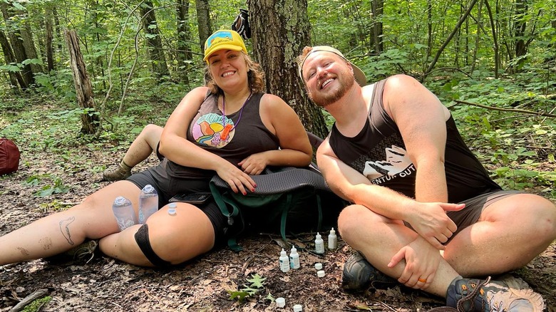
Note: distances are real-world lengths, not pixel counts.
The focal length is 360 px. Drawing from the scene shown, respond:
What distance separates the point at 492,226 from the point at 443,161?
0.39 meters

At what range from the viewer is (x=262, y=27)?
3.44 m

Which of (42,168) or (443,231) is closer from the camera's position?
(443,231)

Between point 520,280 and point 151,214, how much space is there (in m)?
2.38

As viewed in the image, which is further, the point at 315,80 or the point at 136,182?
the point at 136,182

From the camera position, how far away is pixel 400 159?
2094 mm

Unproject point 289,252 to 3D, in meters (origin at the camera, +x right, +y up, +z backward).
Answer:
(0.08, -0.69, -2.60)

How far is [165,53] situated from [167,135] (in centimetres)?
1087

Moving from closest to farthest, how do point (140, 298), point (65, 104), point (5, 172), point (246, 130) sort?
1. point (140, 298)
2. point (246, 130)
3. point (5, 172)
4. point (65, 104)

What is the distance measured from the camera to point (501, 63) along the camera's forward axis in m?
9.49

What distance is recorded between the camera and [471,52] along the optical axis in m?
9.52

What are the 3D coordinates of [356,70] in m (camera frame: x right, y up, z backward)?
(0.54, 0.58, -2.48)

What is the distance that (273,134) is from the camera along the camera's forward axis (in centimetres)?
285

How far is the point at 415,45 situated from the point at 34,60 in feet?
27.5

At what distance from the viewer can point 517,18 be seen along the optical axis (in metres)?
7.12

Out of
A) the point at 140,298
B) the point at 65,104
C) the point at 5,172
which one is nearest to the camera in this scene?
the point at 140,298

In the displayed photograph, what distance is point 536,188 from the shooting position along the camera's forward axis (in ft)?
10.5

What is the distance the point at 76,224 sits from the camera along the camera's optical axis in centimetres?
254

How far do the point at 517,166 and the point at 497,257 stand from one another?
234 cm

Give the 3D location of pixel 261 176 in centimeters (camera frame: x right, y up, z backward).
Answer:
(-12, -15, -270)

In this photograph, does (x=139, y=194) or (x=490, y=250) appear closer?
(x=490, y=250)

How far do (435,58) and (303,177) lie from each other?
11.6 feet

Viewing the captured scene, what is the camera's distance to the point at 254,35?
3.53m
